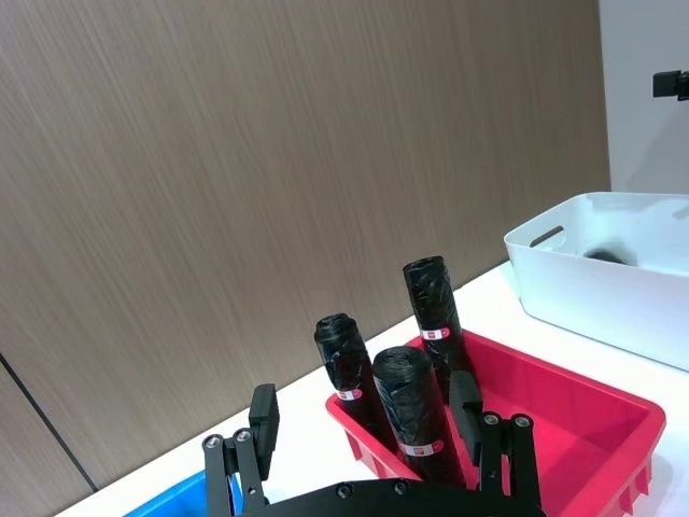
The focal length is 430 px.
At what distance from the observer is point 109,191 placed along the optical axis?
18.12 inches

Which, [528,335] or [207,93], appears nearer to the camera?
[207,93]

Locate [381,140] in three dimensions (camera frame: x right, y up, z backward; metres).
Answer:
(0.051, 0.158, -0.601)

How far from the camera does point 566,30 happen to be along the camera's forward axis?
2.351ft

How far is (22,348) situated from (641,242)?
78.0 centimetres

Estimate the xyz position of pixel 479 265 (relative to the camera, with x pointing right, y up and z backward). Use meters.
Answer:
(0.231, -0.023, -0.734)

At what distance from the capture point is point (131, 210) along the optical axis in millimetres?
474

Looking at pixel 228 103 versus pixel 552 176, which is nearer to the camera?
pixel 228 103

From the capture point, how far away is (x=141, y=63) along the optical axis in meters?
0.454

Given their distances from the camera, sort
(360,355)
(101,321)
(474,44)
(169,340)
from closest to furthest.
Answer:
(360,355) < (101,321) < (169,340) < (474,44)

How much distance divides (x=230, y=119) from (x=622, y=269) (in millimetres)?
458

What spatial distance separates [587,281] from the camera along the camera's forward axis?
46.5 centimetres

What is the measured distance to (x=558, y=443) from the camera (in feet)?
1.248

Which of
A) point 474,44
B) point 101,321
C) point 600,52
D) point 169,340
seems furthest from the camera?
point 600,52

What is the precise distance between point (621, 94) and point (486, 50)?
0.998ft

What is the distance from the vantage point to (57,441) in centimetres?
47.7

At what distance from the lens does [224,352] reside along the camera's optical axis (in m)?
0.551

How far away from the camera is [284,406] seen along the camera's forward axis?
1.839ft

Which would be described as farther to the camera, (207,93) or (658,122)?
(658,122)

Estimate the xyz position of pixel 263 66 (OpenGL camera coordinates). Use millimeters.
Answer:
(-100, 225, -511)

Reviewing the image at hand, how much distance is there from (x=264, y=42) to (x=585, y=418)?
1.700 ft

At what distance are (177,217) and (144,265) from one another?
67mm

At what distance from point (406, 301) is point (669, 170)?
20.90 inches
